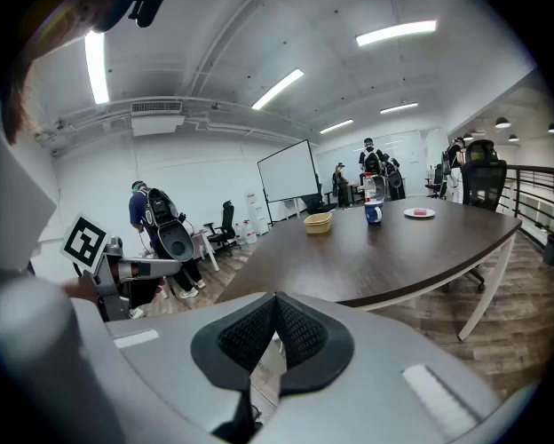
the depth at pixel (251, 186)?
about 3.92 m

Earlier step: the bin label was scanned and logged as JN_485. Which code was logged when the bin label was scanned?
JN_485

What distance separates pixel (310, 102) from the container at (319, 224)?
about 5.51 m

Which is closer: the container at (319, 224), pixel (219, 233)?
the container at (319, 224)

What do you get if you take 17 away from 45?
28

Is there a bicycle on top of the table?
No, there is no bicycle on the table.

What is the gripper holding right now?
Nothing, it's empty.

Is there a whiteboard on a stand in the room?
Yes, there is.

